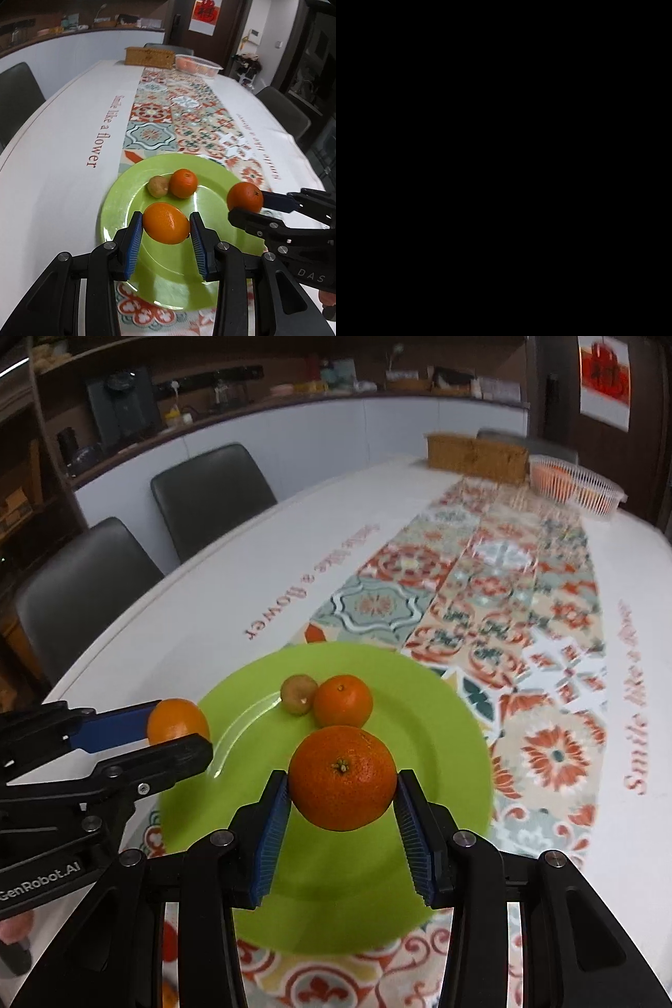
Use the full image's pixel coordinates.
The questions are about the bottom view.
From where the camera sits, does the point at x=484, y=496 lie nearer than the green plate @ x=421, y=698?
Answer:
no
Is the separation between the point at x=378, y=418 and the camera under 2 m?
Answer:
yes
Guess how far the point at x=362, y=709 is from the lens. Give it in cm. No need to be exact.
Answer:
20 cm
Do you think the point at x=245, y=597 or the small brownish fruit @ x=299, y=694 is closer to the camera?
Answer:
the small brownish fruit @ x=299, y=694
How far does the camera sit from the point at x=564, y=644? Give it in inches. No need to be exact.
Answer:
10 in
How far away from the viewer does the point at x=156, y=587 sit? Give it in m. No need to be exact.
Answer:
0.43 m
